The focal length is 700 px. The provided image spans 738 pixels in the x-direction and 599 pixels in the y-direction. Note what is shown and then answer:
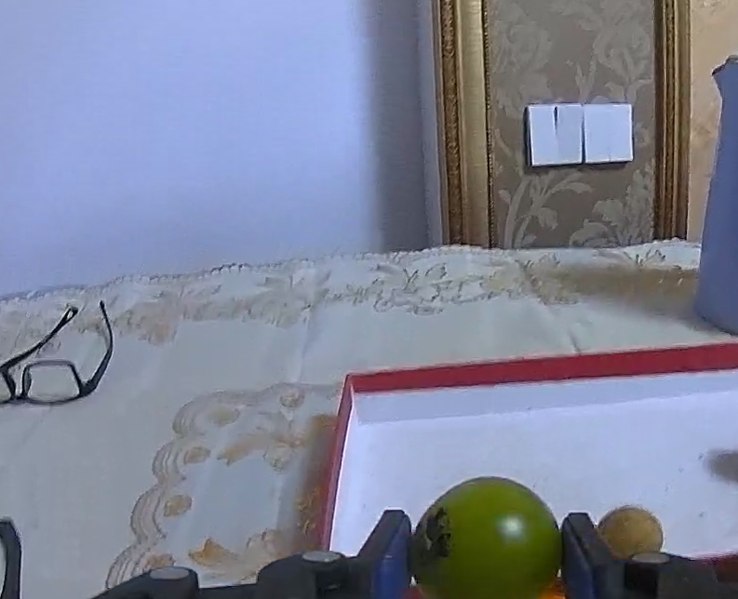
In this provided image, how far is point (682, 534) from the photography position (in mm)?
292

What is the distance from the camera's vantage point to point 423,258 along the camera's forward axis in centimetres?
74.2

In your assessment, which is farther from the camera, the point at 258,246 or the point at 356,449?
the point at 258,246

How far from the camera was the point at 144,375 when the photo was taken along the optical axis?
0.532m

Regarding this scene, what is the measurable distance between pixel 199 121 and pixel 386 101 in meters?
0.278

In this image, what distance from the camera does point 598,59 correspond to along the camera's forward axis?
95.1cm

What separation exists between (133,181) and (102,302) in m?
0.342

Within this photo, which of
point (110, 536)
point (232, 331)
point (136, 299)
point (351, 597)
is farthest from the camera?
point (136, 299)

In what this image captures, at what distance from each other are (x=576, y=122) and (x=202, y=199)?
0.563 metres

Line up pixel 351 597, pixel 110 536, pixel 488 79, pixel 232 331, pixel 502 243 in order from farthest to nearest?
pixel 502 243, pixel 488 79, pixel 232 331, pixel 110 536, pixel 351 597

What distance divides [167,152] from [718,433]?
2.801 ft

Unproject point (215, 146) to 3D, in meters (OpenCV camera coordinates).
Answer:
(-0.230, -0.226, 0.993)

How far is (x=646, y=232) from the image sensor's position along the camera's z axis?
1.046 m

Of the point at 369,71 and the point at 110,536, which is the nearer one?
the point at 110,536

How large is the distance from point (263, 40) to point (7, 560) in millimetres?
820

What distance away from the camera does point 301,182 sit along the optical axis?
40.62 inches

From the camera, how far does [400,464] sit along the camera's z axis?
15.02 inches

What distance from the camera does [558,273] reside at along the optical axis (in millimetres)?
668

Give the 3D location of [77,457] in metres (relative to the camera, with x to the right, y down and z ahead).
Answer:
(-0.195, 0.098, 0.421)

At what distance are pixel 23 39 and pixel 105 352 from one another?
611 millimetres

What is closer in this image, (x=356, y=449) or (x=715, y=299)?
(x=356, y=449)

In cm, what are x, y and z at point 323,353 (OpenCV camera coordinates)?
(-3.6, 4.1, 53.6)

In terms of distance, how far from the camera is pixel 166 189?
1.000 meters
